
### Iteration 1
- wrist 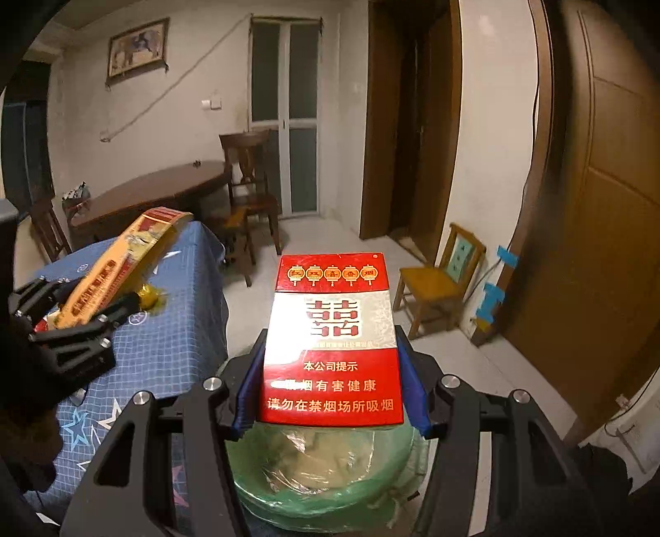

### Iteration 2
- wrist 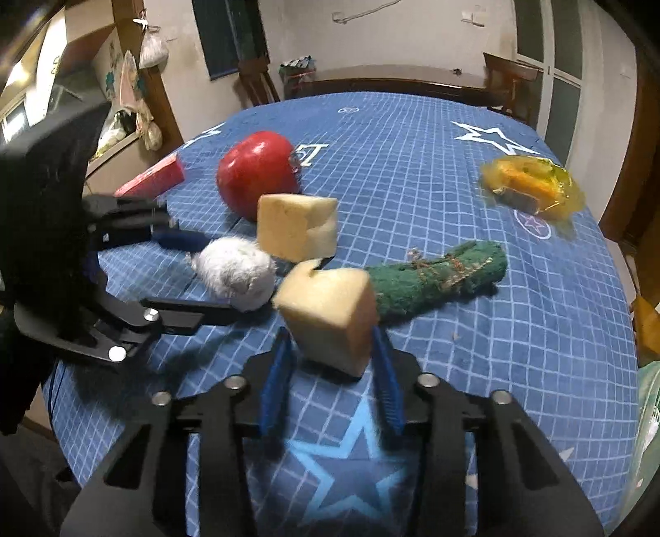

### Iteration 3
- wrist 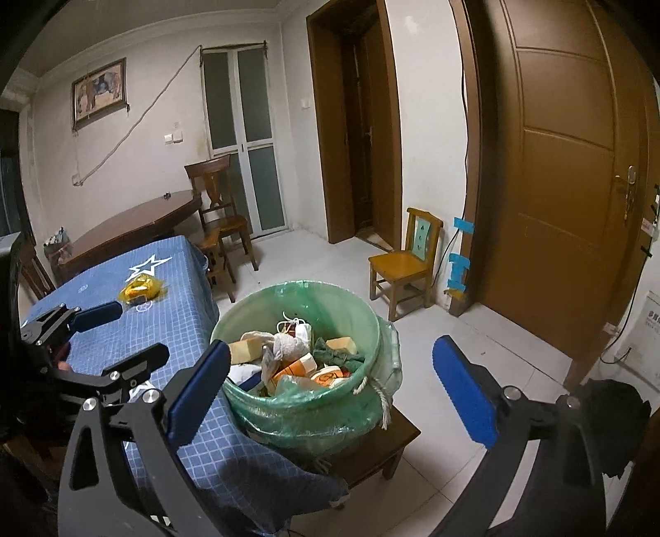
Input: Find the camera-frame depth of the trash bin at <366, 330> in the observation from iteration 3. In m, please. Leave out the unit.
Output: 0.4
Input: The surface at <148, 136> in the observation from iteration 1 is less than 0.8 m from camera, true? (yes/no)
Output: no
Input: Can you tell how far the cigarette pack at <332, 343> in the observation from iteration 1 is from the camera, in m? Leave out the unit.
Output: 0.1
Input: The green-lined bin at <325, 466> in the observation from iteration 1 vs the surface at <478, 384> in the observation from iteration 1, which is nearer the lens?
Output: green-lined bin at <325, 466> in the observation from iteration 1
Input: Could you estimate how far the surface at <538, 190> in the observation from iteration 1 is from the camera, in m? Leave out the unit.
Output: 0.6
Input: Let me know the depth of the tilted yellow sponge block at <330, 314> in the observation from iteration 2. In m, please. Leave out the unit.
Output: 0.1
